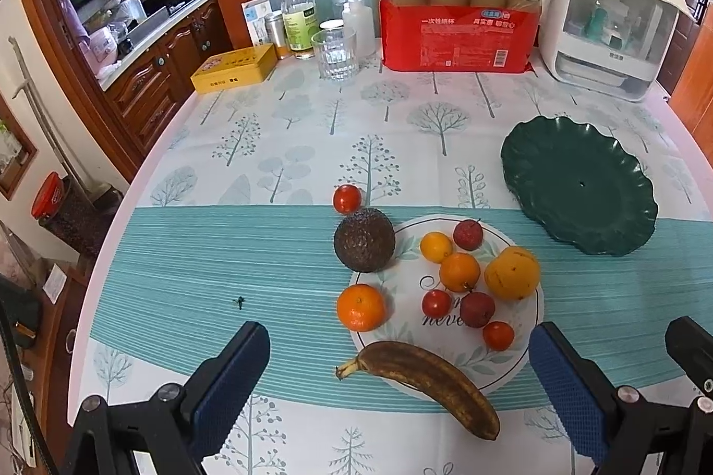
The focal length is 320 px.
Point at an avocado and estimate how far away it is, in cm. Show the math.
Position in the image: (364, 236)
Opposite edges: (364, 207), (364, 272)
Size in the image = 272 − 207 = 65 px
Physical size ≈ 6.4 cm
Depth = focal length × physical size / size in the image = 320 × 6.4 / 65 = 31.5 cm
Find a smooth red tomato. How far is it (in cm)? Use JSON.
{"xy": [437, 302], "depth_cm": 29.7}
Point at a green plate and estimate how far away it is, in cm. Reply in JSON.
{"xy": [573, 180], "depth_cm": 39.0}
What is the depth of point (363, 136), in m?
0.454
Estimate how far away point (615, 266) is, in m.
0.327
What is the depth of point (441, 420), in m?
0.257
